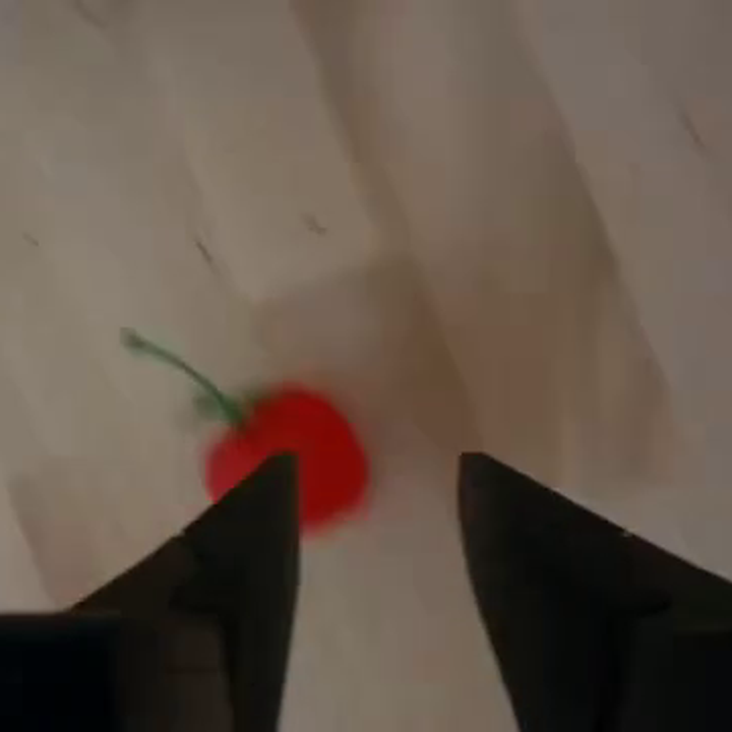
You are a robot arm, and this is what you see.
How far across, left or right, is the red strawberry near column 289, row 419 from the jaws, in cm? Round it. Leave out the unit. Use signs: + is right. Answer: -2
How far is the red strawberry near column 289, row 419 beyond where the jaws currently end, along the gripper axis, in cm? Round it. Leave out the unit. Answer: 7
